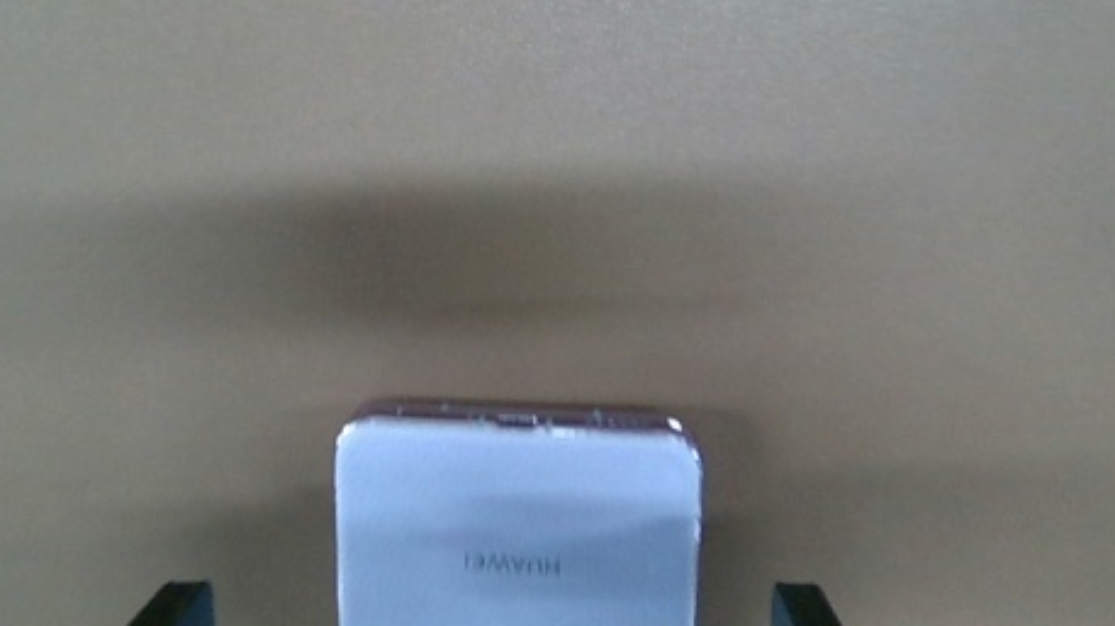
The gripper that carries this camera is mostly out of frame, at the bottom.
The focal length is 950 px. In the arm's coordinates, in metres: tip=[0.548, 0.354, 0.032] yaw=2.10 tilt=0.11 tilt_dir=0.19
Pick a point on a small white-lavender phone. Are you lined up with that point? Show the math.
Small white-lavender phone: at (524, 607)
Spot straight below the gripper: (506, 534)
Gap right in the picture ≈ 0.003 m
Gap up in the picture ≈ -0.017 m
Picture right, in the arm's axes = (cos(yaw), sin(yaw)) = (cos(2.10), sin(2.10)) = (-0.505, 0.863)
Picture up, in the arm's axes = (-sin(yaw), cos(yaw)) = (-0.863, -0.505)
Move = gap right × picture right + gap up × picture up = 0.003 × (-0.505, 0.863) + (-0.017) × (-0.863, -0.505) = (0.013, 0.011) m
Target = tip + move = (0.548, 0.354) + (0.013, 0.011) = (0.561, 0.365) m
Length of the move = √(0.013² + 0.011²) = 0.017 m
Lined up (within 0.02 m)? 0.017 < 0.02, so yes
